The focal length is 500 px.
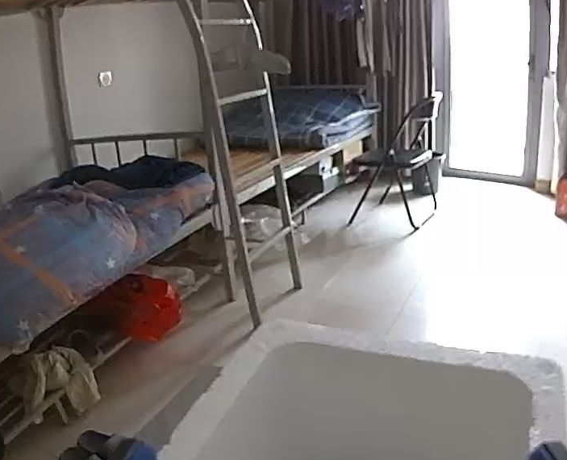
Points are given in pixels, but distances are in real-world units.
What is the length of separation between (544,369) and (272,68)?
1808 mm

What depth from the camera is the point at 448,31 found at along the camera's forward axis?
3.319 meters

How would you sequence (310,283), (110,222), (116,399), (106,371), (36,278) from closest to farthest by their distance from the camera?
1. (36,278)
2. (110,222)
3. (116,399)
4. (106,371)
5. (310,283)

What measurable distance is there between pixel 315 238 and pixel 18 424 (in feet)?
6.042

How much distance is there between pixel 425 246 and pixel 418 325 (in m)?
0.768

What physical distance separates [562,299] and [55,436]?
2123 mm

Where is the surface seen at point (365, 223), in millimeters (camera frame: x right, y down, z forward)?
(484, -41, 2909)

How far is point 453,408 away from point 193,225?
169.7cm

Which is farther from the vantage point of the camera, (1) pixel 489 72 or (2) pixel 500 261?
(1) pixel 489 72

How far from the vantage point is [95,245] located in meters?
1.263

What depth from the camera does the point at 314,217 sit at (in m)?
3.051

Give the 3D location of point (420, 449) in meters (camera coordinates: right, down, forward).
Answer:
(0.075, 0.121, 0.248)

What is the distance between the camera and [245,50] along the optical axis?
1933 millimetres

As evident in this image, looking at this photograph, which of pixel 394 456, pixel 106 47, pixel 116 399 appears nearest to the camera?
pixel 394 456

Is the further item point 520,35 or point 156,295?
point 520,35

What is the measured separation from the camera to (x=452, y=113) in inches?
139.90

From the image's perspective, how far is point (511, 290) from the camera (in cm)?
205.4

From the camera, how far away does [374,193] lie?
11.187 ft

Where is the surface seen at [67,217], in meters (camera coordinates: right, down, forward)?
(-0.597, -0.053, 1.278)

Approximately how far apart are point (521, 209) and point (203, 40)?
2320 millimetres

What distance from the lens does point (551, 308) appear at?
1.884m

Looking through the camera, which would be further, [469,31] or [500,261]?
[469,31]

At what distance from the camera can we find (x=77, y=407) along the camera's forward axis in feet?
4.898
